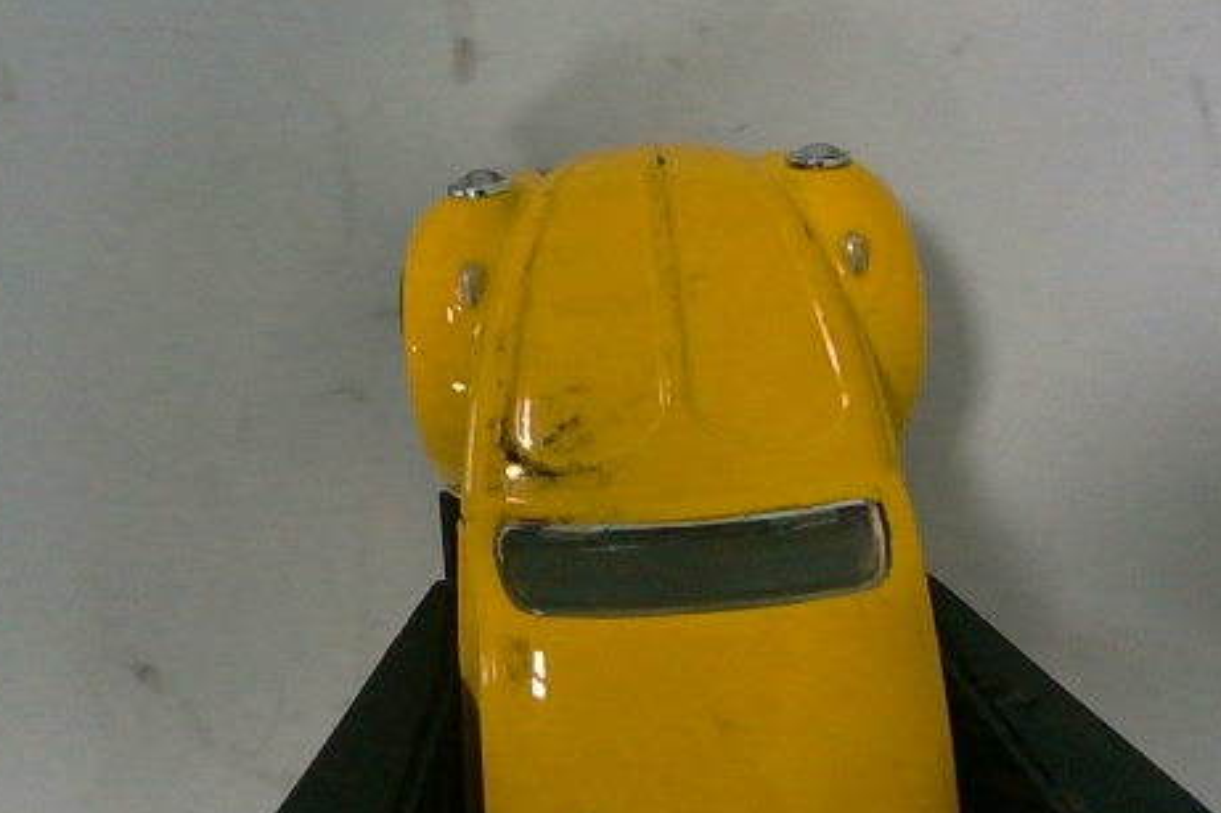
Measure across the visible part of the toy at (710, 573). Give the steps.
Real size ≈ 3.5 cm
Edges: (460, 590), (920, 559)
Size in pixels = √((920 - 460)² + (590 - 559)²) = 461 px
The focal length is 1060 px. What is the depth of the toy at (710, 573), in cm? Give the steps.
Distance = focal length × real size / size in pixels = 1060 × 3.5 / 461 = 8.0 cm
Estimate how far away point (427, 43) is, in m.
0.117
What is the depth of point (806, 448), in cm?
8.3
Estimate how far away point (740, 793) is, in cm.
7.2
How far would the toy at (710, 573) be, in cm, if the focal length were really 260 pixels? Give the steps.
Distance = focal length × real size / size in pixels = 260 × 3.5 / 461 = 2.0 cm
